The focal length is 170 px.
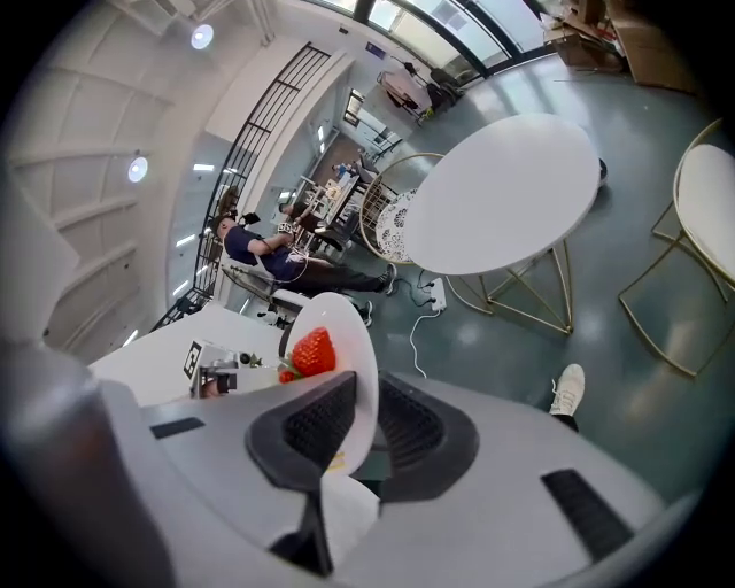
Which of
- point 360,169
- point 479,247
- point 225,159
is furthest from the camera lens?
point 225,159

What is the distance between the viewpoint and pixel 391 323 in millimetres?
1443

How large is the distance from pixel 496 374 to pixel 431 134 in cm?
403.4

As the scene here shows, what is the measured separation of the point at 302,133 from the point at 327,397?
5.575 metres

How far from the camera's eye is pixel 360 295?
214.9 cm

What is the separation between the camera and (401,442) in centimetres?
7.5

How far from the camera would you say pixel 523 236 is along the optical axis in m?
0.196

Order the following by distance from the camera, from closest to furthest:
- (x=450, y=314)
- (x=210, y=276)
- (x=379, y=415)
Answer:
(x=379, y=415)
(x=450, y=314)
(x=210, y=276)

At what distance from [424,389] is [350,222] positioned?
7.560ft

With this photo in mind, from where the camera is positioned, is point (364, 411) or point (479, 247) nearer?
point (364, 411)

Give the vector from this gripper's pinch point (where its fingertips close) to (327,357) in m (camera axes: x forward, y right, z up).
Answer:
(0.031, -0.026, -0.003)

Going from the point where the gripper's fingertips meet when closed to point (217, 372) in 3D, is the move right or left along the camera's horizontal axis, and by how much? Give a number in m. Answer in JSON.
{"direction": "left", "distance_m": 0.180}

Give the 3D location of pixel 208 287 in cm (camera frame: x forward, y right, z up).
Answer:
(450.4, -517.5, 8.0)

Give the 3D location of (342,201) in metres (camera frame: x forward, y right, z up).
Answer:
(1.784, -0.269, 0.977)

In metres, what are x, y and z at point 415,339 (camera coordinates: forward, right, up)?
(1.140, 0.328, -0.337)

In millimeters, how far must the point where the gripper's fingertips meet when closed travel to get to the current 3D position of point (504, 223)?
310

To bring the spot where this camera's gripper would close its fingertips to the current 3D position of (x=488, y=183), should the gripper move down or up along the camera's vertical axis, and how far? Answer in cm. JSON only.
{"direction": "up", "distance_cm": 27.8}

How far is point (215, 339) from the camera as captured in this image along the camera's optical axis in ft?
7.679

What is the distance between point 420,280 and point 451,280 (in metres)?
0.296

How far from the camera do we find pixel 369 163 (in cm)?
202.7

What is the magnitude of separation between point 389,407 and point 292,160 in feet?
18.798

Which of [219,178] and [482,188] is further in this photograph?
[219,178]

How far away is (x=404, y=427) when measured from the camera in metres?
0.075

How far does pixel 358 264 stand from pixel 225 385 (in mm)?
2519

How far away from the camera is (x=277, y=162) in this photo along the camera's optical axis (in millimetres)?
3336

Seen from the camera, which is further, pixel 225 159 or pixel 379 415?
pixel 225 159

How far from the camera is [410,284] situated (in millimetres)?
1430
